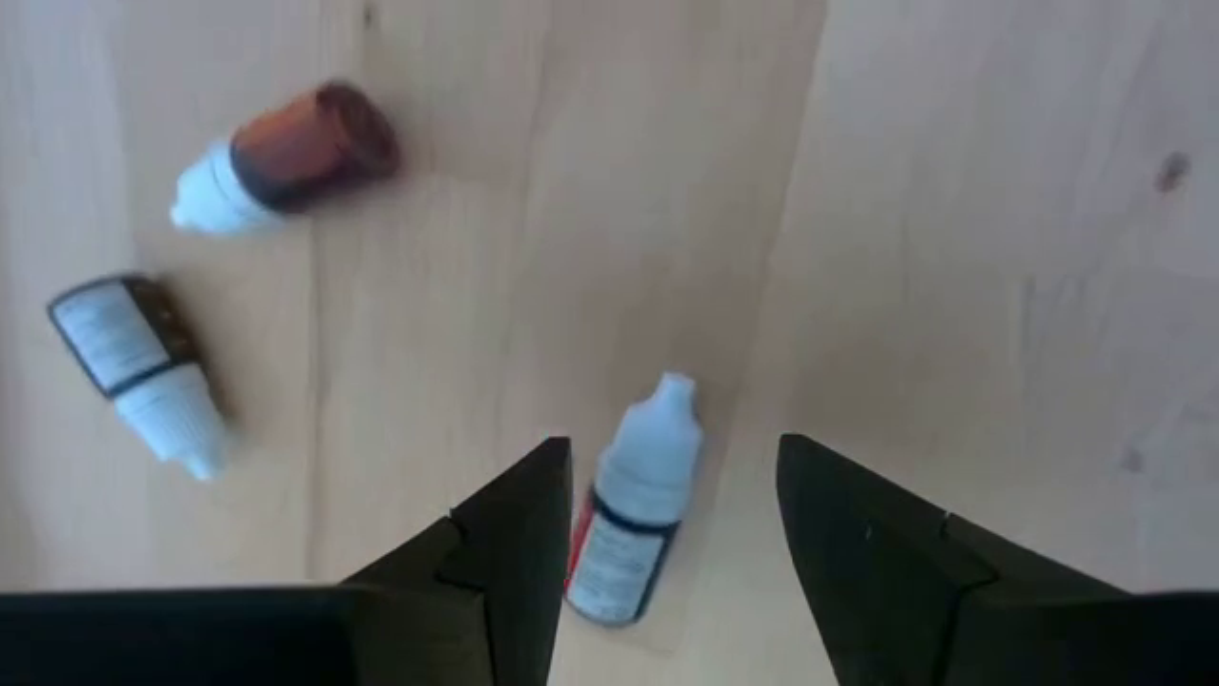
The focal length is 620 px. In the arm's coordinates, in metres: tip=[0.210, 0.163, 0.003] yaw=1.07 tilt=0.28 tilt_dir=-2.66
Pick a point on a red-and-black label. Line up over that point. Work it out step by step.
Red-and-black label: pixel (629, 519)
Going straight down, the gripper lands at: (671, 456)
Gap right in the picture: about -0.008 m
Gap up in the picture: about -0.011 m
Picture right, in the arm's axes = (cos(yaw), sin(yaw)) = (cos(1.07), sin(1.07)) = (0.480, 0.877)
Picture up, in the arm's axes = (-sin(yaw), cos(yaw)) = (-0.877, 0.480)
Move = gap right * picture right + gap up * picture up = -0.008 * (0.480, 0.877) + (-0.011) * (-0.877, 0.480) = (0.006, -0.012) m
Target = tip + move = (0.210, 0.163) + (0.006, -0.012) = (0.216, 0.151) m
Distance to move = sqrt(0.006^2 + (-0.012)^2) = 0.013 m
Already lined up (within 0.02 m)? 0.013 < 0.02, so yes
